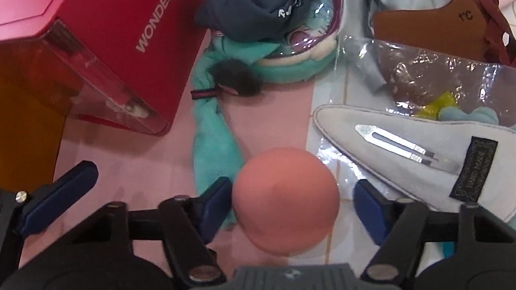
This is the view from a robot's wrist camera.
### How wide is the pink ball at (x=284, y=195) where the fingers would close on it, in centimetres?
4.3cm

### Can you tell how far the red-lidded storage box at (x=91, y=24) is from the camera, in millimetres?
106mm

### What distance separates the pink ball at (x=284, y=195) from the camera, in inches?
4.3in

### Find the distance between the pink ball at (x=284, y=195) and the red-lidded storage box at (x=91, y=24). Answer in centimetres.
11.0cm

